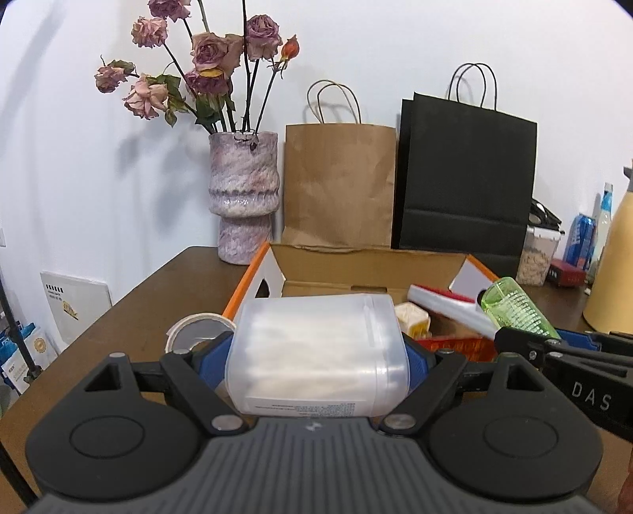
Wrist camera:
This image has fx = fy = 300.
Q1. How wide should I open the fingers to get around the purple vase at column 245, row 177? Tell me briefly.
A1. The purple vase at column 245, row 177 has a width of 12.3 cm.

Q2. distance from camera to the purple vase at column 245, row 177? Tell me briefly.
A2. The purple vase at column 245, row 177 lies at roughly 46.0 cm from the camera.

